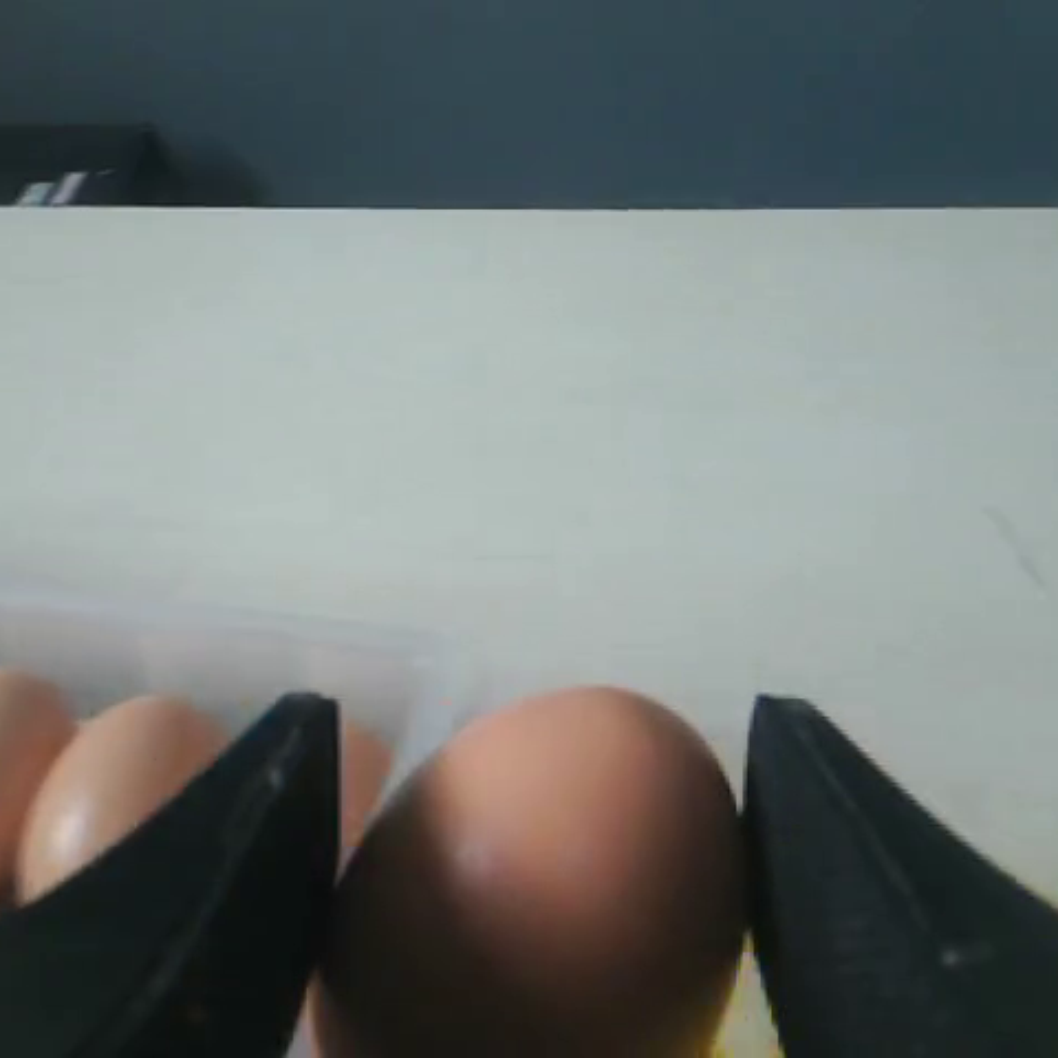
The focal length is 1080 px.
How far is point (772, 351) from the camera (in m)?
0.335
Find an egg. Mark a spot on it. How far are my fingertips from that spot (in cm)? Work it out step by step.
Where the fingertips would meet: at (549, 772), depth: about 12.0 cm
Egg: at (541, 902), depth: about 9.7 cm
Forward = object depth - fingertip depth = 9.7 - 12.0 = -2.3 cm
Right of the fingertips: about -0.1 cm
Down from the fingertips: about 0.5 cm
Distance = sqrt(forward^2 + right^2 + down^2) = sqrt((-2.3)^2 + (-0.1)^2 + 0.5^2) = 2.4 cm
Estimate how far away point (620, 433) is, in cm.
32.5
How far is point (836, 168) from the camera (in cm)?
67.7
